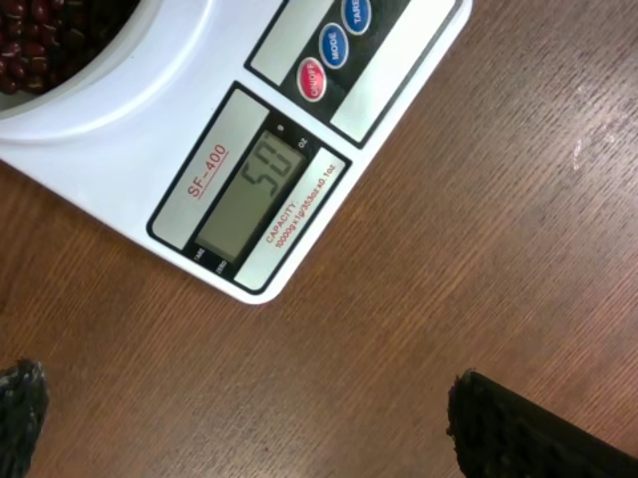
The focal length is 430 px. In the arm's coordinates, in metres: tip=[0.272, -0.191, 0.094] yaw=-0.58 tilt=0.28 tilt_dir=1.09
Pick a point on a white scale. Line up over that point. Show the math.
White scale: pixel (215, 144)
Spot straight below the gripper: (260, 283)
Gap right in the image: about -0.018 m
Gap up in the image: about 0.056 m
Image right, in the arm's axes = (cos(yaw), sin(yaw)) = (cos(-0.58), sin(-0.58)) = (0.836, -0.548)
Image up, in the arm's axes = (-sin(yaw), cos(yaw)) = (0.548, 0.836)
Move = gap right * image right + gap up * image up = -0.018 * (0.836, -0.548) + 0.056 * (0.548, 0.836) = (0.016, 0.057) m
Goal = tip + move = (0.272, -0.191) + (0.016, 0.057) = (0.288, -0.134) m
Length of the move = sqrt(0.016^2 + 0.057^2) = 0.059 m
Lined up to begin with (within 0.02 m)? 0.059 >= 0.02, so no
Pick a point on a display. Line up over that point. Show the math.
Display: pixel (259, 183)
Spot straight below the gripper: (260, 283)
Gap right in the image: about -0.001 m
Gap up in the image: about 0.041 m
Image right, in the arm's axes = (cos(yaw), sin(yaw)) = (cos(-0.58), sin(-0.58)) = (0.836, -0.548)
Image up, in the arm's axes = (-sin(yaw), cos(yaw)) = (0.548, 0.836)
Move = gap right * image right + gap up * image up = -0.001 * (0.836, -0.548) + 0.041 * (0.548, 0.836) = (0.022, 0.035) m
Goal = tip + move = (0.272, -0.191) + (0.022, 0.035) = (0.294, -0.156) m
Length of the move = sqrt(0.022^2 + 0.035^2) = 0.041 m
Lined up to begin with (within 0.02 m)? 0.041 >= 0.02, so no
